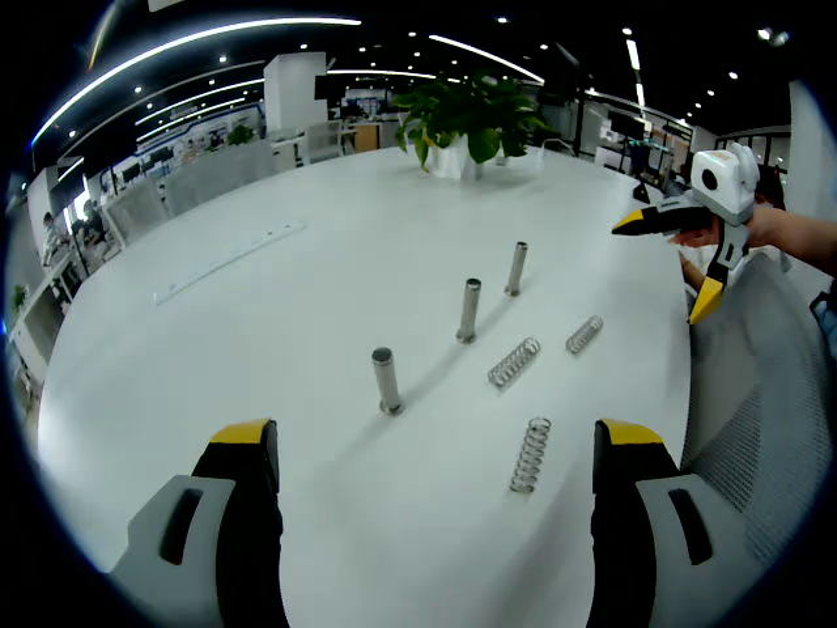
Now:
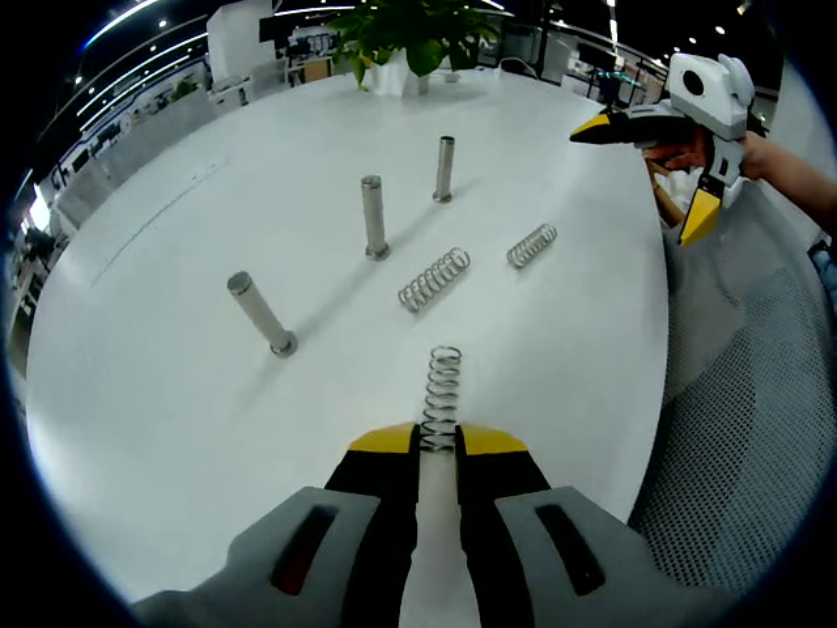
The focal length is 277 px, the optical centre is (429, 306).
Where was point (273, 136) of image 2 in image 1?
[346, 207]
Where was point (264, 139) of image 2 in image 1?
[337, 208]
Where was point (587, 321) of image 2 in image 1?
[625, 393]
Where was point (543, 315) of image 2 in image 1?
[592, 390]
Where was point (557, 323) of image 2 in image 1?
[603, 396]
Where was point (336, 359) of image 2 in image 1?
[439, 420]
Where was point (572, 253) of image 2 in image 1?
[614, 338]
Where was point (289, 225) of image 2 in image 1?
[383, 303]
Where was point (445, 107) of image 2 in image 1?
[499, 194]
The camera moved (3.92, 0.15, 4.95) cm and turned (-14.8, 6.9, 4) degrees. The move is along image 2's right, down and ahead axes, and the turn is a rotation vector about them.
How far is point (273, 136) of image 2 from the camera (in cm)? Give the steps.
Same point in image 1: (346, 207)
Lens distortion: too large to triangulate
Depth by eye ≈ 35.9 cm
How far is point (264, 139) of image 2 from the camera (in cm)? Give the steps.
Same point in image 1: (337, 208)
Lens distortion: too large to triangulate
Depth by eye ≈ 35.6 cm
